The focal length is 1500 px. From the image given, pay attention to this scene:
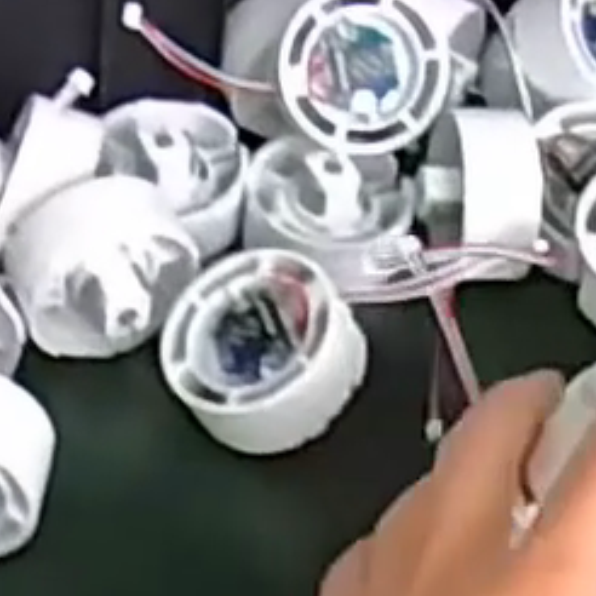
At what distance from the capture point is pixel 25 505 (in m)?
0.390

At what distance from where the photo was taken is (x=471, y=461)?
0.379 m

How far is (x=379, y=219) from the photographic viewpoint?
1.627 feet

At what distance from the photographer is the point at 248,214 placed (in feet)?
1.610

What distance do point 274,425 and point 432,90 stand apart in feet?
0.425

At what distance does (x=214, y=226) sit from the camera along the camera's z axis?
488 mm

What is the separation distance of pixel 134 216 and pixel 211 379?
2.13 inches

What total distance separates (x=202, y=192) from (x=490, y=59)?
0.402 feet

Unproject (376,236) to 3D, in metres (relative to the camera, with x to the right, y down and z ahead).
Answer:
(0.025, -0.020, 0.493)

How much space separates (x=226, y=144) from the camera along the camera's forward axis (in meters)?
0.498

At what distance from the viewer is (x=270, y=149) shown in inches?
19.62

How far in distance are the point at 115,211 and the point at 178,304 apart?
0.033 meters

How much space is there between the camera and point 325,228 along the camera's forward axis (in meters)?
0.485

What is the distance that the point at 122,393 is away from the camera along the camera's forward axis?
1.560 feet

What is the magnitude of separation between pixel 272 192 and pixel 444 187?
5.7 cm

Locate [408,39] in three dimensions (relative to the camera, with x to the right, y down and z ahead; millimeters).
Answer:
(36, -83, 484)

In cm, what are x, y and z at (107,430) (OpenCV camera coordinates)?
(-6.0, 4.2, 47.6)

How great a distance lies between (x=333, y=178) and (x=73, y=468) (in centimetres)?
12.4
